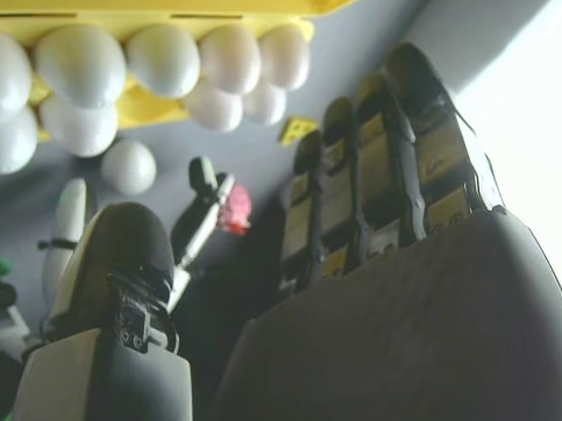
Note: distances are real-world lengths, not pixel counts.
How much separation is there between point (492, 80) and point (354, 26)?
13.6cm

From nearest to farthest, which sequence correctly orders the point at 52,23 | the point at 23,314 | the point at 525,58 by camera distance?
1. the point at 52,23
2. the point at 525,58
3. the point at 23,314

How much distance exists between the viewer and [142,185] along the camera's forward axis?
31.0cm

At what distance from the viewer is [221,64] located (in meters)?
0.219

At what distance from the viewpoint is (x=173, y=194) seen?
0.450 meters

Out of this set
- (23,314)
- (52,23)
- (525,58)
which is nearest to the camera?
(52,23)

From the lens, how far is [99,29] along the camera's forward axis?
7.07 inches

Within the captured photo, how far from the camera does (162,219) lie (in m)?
0.496

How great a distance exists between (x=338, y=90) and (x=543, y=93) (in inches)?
8.08

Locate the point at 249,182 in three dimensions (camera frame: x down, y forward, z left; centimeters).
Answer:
(-4.0, 53.3, 4.4)

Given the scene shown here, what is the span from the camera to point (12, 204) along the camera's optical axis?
317mm

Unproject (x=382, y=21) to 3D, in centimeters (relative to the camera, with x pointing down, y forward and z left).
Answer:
(-18.4, 35.6, -9.8)

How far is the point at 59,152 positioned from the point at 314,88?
0.790ft

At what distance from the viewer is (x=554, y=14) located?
0.851 feet

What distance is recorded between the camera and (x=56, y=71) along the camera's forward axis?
176mm

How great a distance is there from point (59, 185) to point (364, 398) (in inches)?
13.09

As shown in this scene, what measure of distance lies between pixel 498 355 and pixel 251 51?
21.0 cm

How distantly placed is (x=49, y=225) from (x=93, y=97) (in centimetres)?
24.1

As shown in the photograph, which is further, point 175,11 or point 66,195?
point 66,195

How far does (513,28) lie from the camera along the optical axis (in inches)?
11.48

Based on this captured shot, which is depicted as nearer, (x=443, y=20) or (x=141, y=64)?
(x=141, y=64)

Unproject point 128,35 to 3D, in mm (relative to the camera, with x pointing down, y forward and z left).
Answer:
(-87, 192, 76)

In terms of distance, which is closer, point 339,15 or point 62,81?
point 62,81
